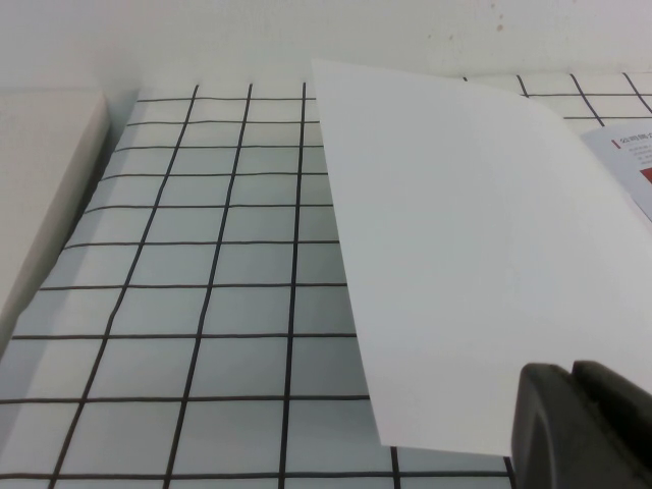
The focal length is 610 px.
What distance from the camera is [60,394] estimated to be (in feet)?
1.03

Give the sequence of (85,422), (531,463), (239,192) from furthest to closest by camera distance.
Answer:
(239,192), (85,422), (531,463)

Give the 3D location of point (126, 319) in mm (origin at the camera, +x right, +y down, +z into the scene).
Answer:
(-110, 38, 350)

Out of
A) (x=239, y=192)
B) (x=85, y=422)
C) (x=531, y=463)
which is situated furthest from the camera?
(x=239, y=192)

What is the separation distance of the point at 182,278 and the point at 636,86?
0.43 m

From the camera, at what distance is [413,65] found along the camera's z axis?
562mm

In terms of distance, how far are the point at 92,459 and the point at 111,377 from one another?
46 mm

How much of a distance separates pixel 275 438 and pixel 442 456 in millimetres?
78

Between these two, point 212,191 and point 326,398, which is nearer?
point 326,398

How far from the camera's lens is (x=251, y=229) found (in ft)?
1.34

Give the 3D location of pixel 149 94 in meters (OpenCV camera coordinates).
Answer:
(-0.155, -0.142, 0.554)

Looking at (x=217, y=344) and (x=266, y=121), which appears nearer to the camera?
(x=217, y=344)

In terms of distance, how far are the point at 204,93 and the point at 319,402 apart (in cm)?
34.6

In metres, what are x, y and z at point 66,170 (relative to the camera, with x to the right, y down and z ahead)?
(-0.190, -0.061, 0.463)

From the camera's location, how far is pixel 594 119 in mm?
508

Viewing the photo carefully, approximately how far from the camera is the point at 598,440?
0.08m

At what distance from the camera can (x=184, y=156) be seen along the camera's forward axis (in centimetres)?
47.7

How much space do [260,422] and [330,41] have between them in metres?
0.36

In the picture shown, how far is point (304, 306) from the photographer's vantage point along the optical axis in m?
0.35

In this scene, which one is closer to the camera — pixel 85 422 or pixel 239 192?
pixel 85 422

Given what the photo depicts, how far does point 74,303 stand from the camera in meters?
0.36

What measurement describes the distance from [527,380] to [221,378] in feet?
0.76

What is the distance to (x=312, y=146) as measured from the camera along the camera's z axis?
48.5 centimetres
